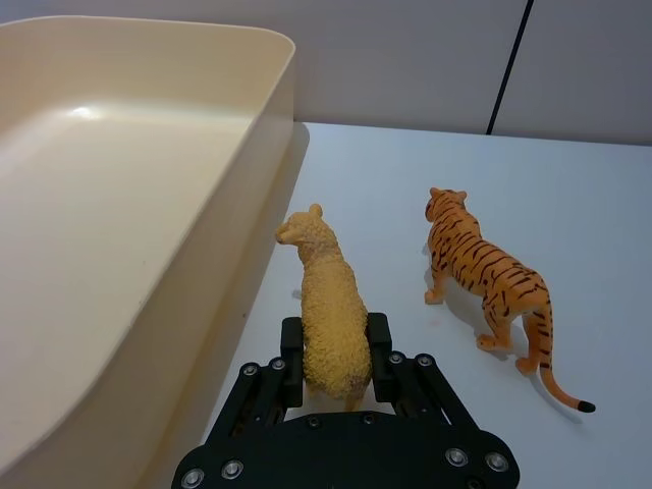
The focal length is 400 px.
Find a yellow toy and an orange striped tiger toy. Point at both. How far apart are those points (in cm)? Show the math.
Yellow toy: pixel (333, 311), depth: about 16.4 cm
Orange striped tiger toy: pixel (512, 290), depth: about 17.1 cm
Gap across the image: about 7.7 cm
Depth gap = 17.1 - 16.4 = 0.7 cm
Straight-line distance = sqrt(gap across the image^2 + depth gap^2) = sqrt(7.7^2 + 0.7^2) = 7.7 cm
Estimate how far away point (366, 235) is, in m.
0.272
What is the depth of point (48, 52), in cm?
34.4
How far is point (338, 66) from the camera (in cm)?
34.3
